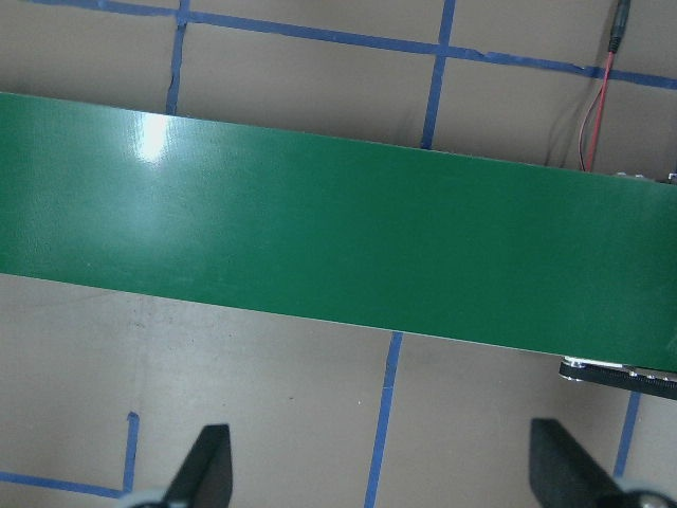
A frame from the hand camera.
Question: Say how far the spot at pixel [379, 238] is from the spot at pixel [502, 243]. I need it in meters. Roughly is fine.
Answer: around 0.10 meters

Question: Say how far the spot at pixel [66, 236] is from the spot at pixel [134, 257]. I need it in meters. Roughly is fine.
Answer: around 0.06 meters

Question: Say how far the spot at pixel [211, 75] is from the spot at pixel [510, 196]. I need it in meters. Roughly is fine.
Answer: around 0.29 meters

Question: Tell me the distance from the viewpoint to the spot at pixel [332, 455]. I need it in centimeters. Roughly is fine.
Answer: around 49 centimeters

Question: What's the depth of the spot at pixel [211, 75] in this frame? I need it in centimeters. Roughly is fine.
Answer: around 46 centimeters

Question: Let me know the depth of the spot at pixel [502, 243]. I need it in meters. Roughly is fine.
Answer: around 0.39 meters

